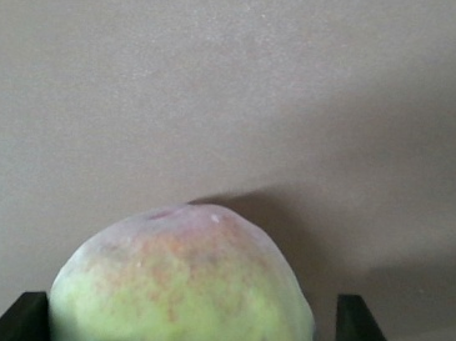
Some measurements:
How far is the fruit at (184, 321) from where the fingertips are (inches)? Tell me briefly.
1.4 inches in a straight line.
